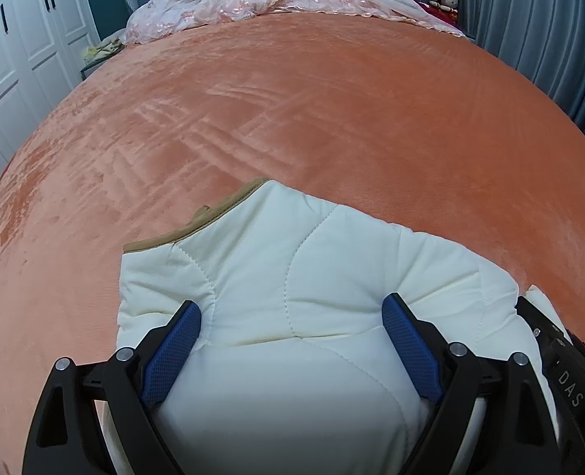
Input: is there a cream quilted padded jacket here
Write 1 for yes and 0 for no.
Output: 1
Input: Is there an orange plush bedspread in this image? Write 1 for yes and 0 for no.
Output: 1
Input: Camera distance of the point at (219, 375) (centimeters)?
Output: 9.4 centimetres.
